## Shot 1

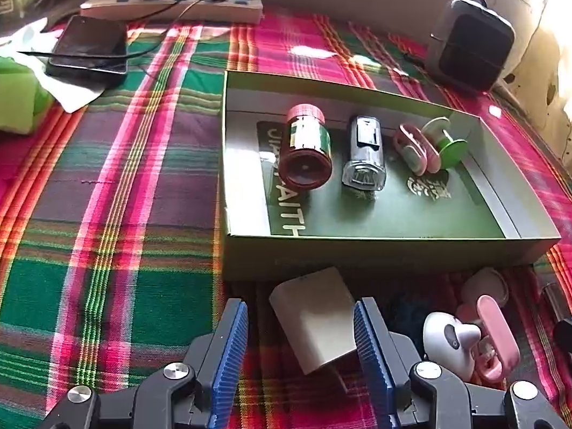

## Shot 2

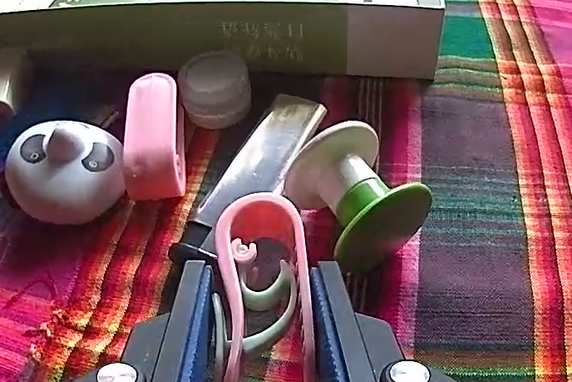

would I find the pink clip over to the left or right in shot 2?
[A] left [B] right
[A] left

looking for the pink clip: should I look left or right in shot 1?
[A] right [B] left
[A] right

